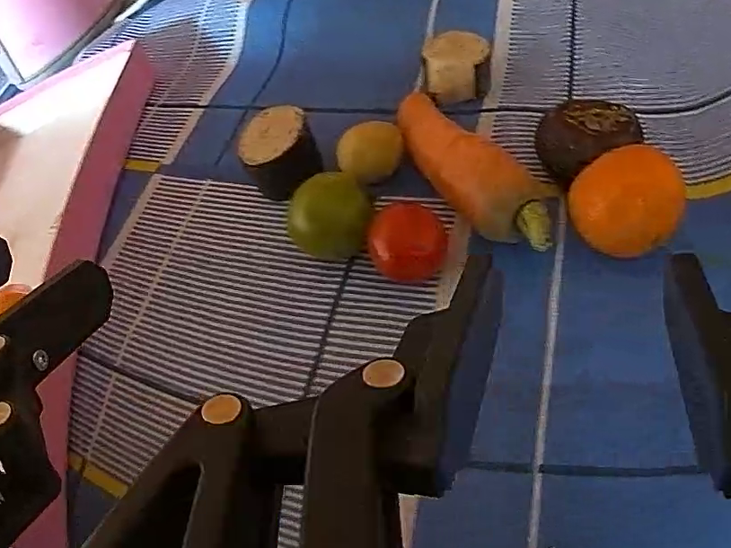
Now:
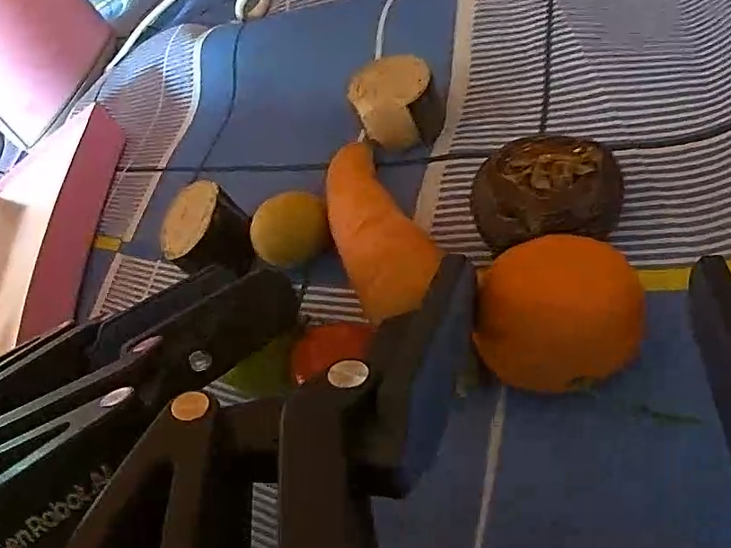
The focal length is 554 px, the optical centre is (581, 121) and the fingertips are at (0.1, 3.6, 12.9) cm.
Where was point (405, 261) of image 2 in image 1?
[498, 166]
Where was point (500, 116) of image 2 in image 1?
[535, 86]
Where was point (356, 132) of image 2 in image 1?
[412, 88]
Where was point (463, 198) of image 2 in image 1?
[517, 137]
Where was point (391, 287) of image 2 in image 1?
[489, 178]
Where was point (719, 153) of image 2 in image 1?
[700, 119]
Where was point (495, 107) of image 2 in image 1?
[530, 79]
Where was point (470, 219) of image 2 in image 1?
[529, 150]
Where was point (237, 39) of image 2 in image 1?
[288, 4]
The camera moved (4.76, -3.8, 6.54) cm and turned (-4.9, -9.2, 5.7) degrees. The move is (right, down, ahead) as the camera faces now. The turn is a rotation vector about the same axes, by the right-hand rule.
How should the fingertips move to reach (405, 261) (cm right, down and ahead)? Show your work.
Match in image 1: (498, 166)
Lens distortion: small
Corrected for the turn = (498, 166) rotated by (4.9, 9.2, -5.7) degrees = (590, 122)
Shift in x = 590 − 405 = 185 px
Pixels from centre = 590 − 581 = 9 px
Depth = (focal length × move right − pixels from centre × move ahead) ÷ shift = (554 × 4.76 − 9 × 6.54) ÷ 185 = (2637.04 − 58.86) ÷ 185 = 2578.18 ÷ 185 = 13.9 cm
Right of the camera ≈ -4.7 cm
Down from the camera ≈ 3.7 cm
Offset = (right, down, depth) − fingertips = (-4.7, 3.7, 13.9) − (0.1, 3.6, 12.9) = (-4.8, 0.1, 1.0) cm
Between the fingers? maybe
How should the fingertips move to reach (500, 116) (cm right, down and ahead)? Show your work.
Match in image 1: (535, 86)
Lens distortion: small
Corrected for the turn = (535, 86) rotated by (4.9, 9.2, -5.7) degrees = (618, 38)
Shift in x = 618 − 500 = 118 px
Pixels from centre = 618 − 581 = 37 px
Depth = (focal length × move right − pixels from centre × move ahead) ÷ shift = (554 × 4.76 − 37 × 6.54) ÷ 118 = (2637.04 − 241.98) ÷ 118 = 2395.06 ÷ 118 = 20.3 cm
Right of the camera = (x − centre x) × depth ÷ focal length = (500 − 581) × 20.3 ÷ 554 = -3.0 cm
Down from the camera = (y − centre y) × depth ÷ focal length = (116 − 121) × 20.3 ÷ 554 = -0.2 cm
Offset = (right, down, depth) − fingertips = (-3.0, -0.2, 20.3) − (0.1, 3.6, 12.9) = (-3.1, -3.8, 7.4) cm
Between the fingers? no
